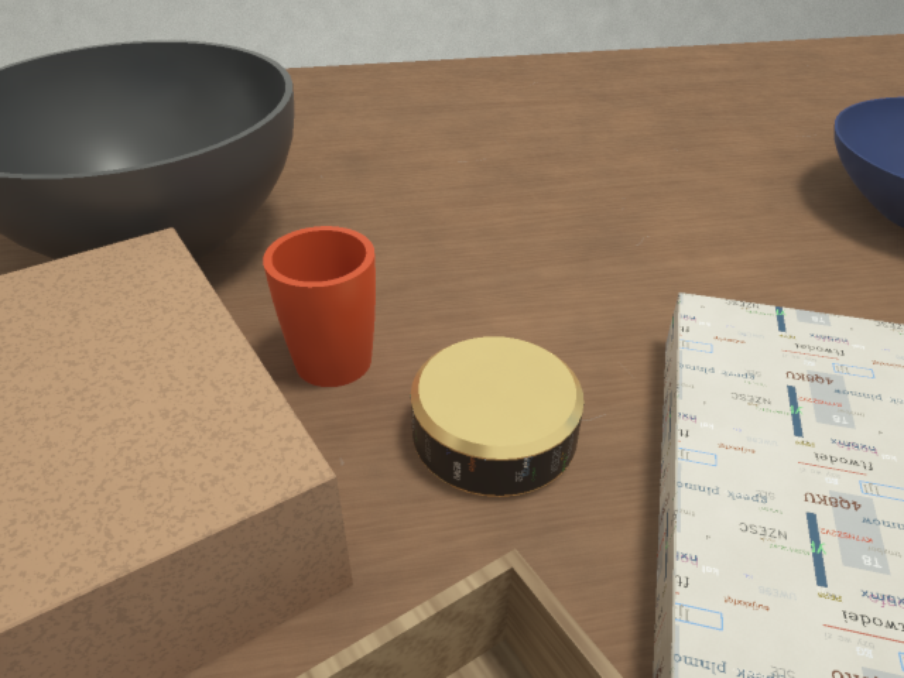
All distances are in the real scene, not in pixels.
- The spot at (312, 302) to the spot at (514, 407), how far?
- 11.2 centimeters.
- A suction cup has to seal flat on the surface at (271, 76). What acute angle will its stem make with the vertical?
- 86°.
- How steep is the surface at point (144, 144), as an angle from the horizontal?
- 51°.
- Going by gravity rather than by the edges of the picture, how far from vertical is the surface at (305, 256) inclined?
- 3°.
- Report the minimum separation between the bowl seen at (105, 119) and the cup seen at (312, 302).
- 5.5 centimeters.
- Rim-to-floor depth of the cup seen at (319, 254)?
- 7.1 centimeters.
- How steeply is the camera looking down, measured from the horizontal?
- 40°.
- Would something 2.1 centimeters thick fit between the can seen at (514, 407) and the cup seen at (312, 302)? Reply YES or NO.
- YES.
